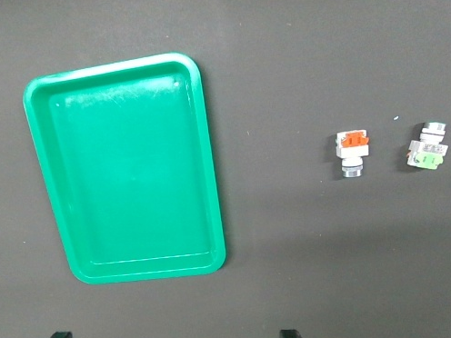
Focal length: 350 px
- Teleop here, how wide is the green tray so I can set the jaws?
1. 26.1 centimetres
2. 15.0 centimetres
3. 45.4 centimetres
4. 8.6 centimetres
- 1
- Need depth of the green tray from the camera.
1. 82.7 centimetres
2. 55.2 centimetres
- 2
